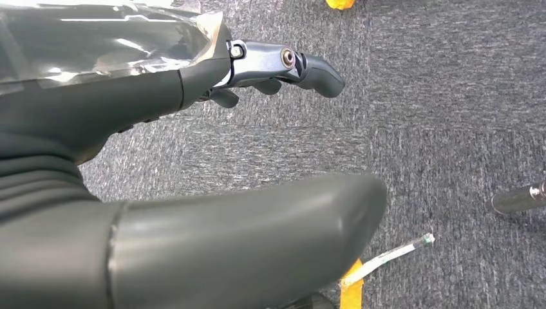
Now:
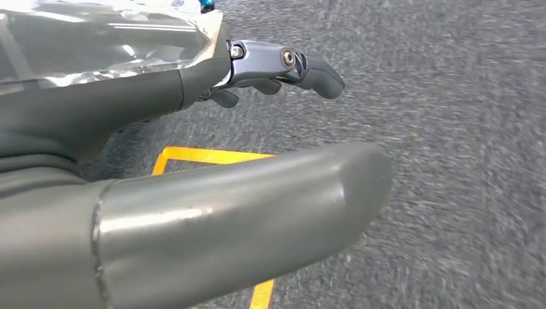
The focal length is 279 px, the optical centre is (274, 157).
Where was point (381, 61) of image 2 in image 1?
[317, 15]
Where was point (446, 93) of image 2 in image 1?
[371, 46]
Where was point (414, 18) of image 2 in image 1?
out of view
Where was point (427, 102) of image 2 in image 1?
[355, 54]
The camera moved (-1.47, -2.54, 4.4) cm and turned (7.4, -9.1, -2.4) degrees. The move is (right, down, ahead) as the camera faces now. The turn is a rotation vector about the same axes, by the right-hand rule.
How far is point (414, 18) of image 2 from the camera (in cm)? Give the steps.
Same point in image 1: out of view, so can't triangulate
Depth ≈ 50.4 cm
